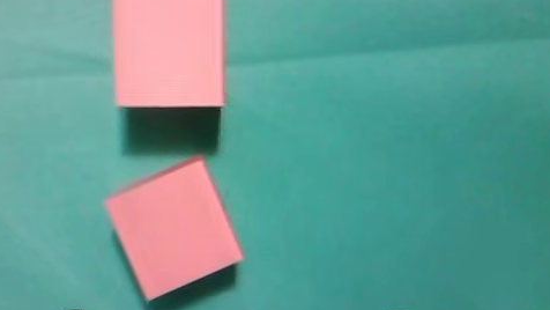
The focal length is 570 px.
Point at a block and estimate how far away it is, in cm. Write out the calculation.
Location: (170, 218)
Opposite edges: (152, 177), (196, 278)
Size in the image = sqrt((196 - 152)**2 + (278 - 177)**2) = 110 px
Physical size ~ 3.1 cm
Depth = focal length * physical size / size in the image = 570 * 3.1 / 110 = 16.1 cm
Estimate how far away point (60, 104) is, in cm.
17.5
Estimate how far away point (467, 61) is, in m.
0.18
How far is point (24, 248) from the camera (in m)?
0.18
